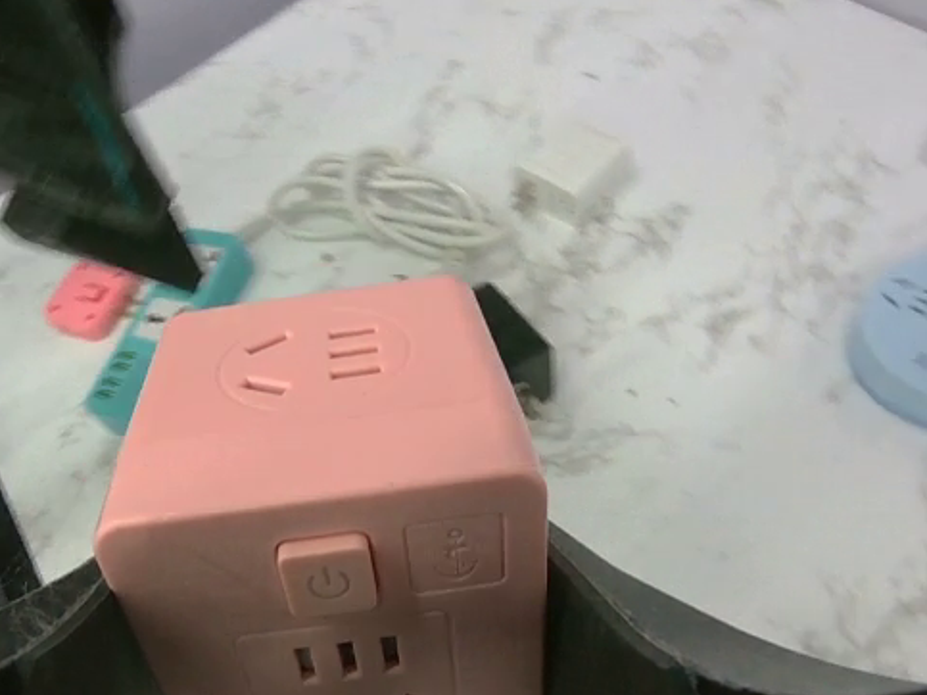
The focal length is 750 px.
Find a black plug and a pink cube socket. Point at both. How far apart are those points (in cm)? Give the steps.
Black plug: at (519, 354), depth ≈ 40.3 cm
Pink cube socket: at (334, 517), depth ≈ 9.5 cm
Difference across the image ≈ 10.1 cm
Depth difference = 40.3 − 9.5 = 30.8 cm
Total distance = √(difference across the image² + depth difference²) = √(10.1² + 30.8²) = 32.4 cm
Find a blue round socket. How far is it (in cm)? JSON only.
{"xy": [920, 335], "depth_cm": 38.5}
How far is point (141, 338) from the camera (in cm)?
51.0
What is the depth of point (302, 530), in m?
0.096
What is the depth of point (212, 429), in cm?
10.8
